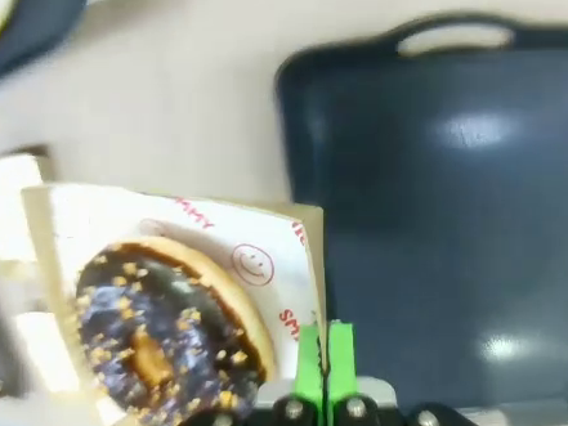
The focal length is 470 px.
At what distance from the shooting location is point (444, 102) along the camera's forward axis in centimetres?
34.3

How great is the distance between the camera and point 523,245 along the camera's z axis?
14.15 inches

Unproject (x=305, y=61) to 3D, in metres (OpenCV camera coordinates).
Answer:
(0.016, -0.117, 0.347)

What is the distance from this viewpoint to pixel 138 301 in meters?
0.14

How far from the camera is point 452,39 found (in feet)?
1.07

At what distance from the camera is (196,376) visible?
14.3cm

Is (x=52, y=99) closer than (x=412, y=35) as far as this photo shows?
No

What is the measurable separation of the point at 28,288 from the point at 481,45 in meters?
0.57

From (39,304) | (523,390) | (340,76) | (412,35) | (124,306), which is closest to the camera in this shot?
(124,306)

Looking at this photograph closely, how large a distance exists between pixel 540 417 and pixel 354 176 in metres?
0.32

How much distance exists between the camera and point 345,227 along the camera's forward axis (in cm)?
39.7

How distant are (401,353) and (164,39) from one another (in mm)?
364

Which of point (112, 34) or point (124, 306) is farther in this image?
point (112, 34)

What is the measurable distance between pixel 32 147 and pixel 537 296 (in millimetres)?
532

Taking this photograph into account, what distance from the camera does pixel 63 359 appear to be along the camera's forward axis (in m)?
0.54

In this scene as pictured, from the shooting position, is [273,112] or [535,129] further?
[273,112]

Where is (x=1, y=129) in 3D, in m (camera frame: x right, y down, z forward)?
(-0.326, -0.097, 0.467)

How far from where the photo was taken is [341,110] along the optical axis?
36.7 centimetres

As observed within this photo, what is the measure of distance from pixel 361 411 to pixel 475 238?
1.021ft

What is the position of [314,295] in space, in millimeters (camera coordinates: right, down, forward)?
(10, 26, 145)

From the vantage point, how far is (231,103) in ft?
1.29

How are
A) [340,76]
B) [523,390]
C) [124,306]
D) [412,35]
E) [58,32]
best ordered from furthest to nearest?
[523,390]
[340,76]
[412,35]
[58,32]
[124,306]

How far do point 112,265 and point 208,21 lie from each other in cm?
29.2
